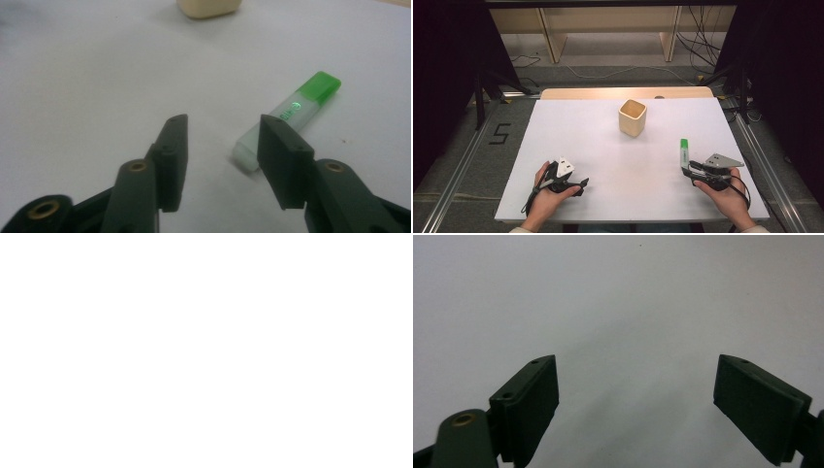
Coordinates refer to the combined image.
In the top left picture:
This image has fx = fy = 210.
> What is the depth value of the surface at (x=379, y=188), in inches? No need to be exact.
6
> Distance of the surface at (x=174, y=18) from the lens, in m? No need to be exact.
0.28
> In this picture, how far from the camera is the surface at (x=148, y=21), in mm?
281
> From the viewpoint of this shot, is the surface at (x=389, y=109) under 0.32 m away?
yes
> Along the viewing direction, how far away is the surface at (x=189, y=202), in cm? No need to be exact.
14
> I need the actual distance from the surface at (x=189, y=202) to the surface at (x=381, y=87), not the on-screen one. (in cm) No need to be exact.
21
